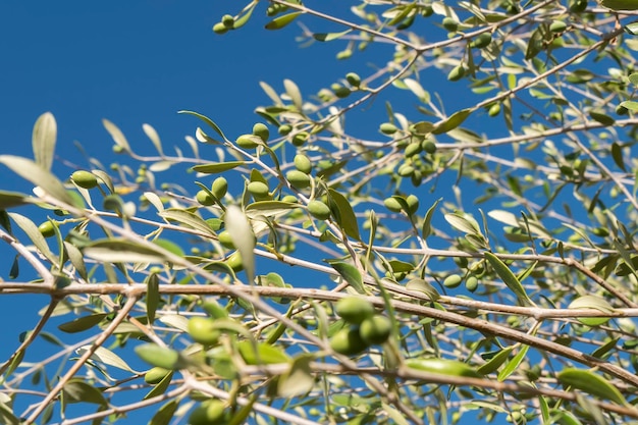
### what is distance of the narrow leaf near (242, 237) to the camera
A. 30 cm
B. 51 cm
B. 51 cm

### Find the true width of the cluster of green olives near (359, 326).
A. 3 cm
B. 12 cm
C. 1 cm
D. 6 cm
A. 3 cm

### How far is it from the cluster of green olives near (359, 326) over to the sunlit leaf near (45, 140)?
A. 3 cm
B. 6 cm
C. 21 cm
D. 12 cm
C. 21 cm

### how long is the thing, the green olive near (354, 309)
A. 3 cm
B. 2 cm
B. 2 cm

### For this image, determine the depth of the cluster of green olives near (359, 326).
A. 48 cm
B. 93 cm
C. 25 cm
A. 48 cm

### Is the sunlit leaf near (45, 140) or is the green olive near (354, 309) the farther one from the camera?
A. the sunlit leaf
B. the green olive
A. the sunlit leaf

